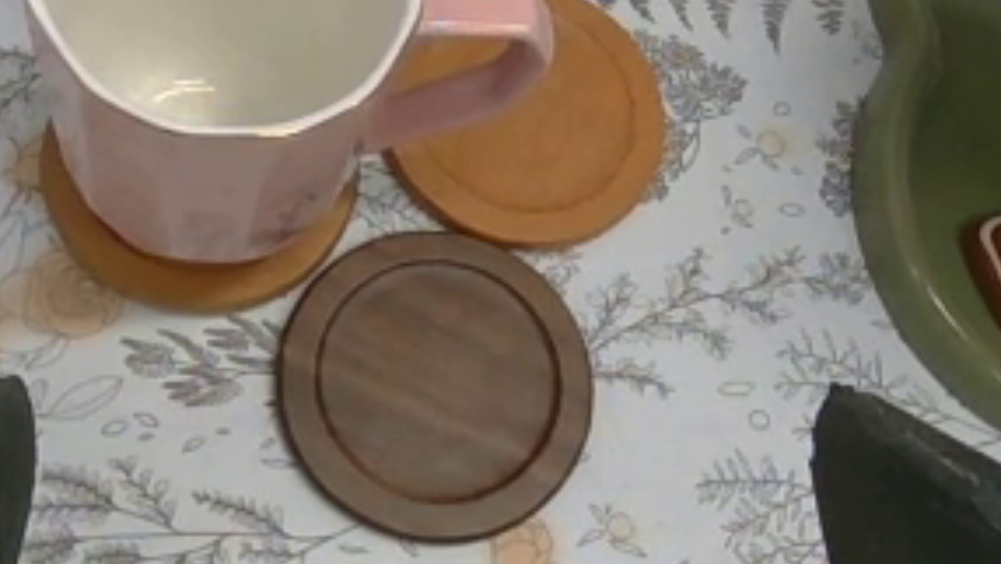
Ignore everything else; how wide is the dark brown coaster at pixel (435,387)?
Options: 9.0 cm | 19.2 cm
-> 9.0 cm
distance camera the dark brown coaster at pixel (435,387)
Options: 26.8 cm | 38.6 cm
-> 38.6 cm
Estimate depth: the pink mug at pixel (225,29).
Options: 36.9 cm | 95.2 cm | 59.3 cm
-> 36.9 cm
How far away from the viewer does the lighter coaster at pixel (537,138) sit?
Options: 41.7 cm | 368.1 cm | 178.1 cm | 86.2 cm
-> 41.7 cm
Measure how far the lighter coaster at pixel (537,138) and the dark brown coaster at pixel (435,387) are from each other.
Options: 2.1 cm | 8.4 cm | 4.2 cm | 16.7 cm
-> 8.4 cm
